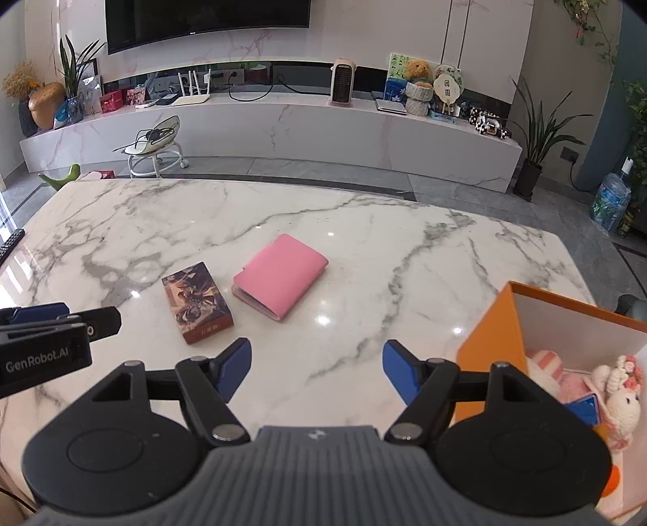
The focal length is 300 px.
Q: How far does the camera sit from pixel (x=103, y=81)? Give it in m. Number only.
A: 1.331
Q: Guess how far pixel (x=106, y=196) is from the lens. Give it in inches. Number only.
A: 19.4
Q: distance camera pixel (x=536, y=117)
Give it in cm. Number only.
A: 125.5
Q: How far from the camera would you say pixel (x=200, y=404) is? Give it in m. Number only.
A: 0.066
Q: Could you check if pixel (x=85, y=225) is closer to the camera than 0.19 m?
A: no
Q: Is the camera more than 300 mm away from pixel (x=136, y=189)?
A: yes
